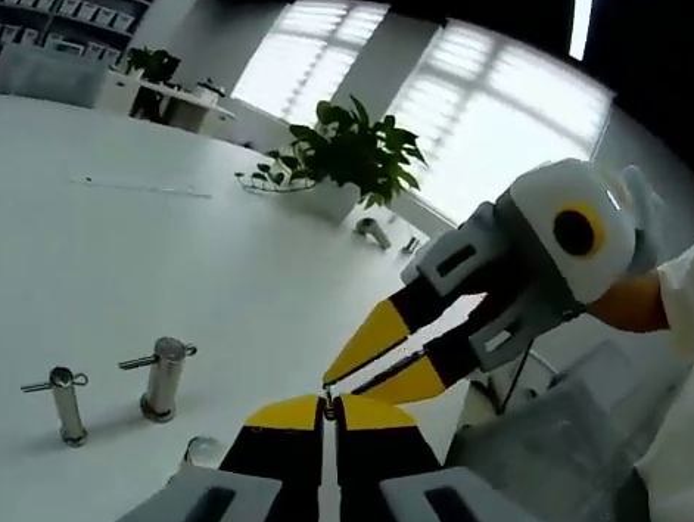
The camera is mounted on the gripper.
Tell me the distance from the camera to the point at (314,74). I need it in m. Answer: Depth: 3.09m.
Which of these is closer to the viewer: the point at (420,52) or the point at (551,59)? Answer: That's the point at (551,59).
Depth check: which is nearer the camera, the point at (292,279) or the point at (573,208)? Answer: The point at (573,208), by the look of it.
